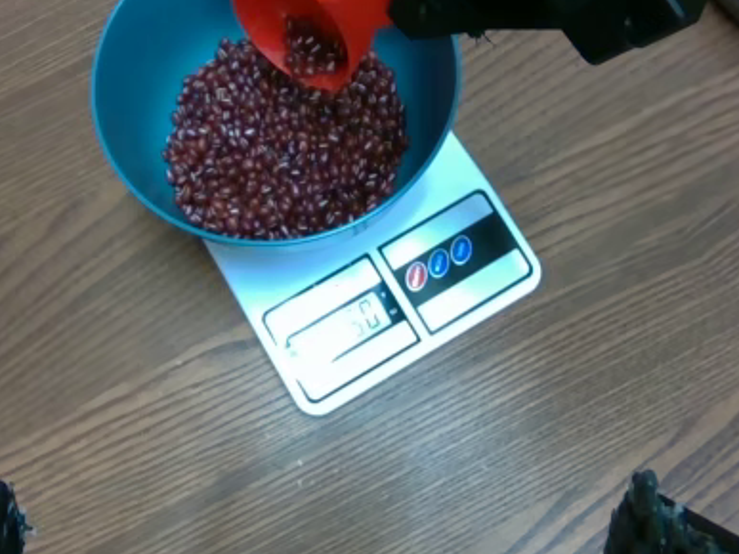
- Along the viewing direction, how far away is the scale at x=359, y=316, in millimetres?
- Around 334mm.
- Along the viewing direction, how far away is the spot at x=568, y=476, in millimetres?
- Around 330mm.
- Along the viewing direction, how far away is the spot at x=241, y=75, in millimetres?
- Around 336mm.
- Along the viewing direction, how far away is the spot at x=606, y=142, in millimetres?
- Around 384mm.
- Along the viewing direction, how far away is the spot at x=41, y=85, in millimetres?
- Around 393mm.
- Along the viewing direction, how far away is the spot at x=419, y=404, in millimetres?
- Around 339mm.
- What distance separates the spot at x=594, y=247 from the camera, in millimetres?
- Approximately 366mm.
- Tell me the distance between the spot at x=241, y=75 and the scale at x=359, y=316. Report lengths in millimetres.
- I'd say 145mm.
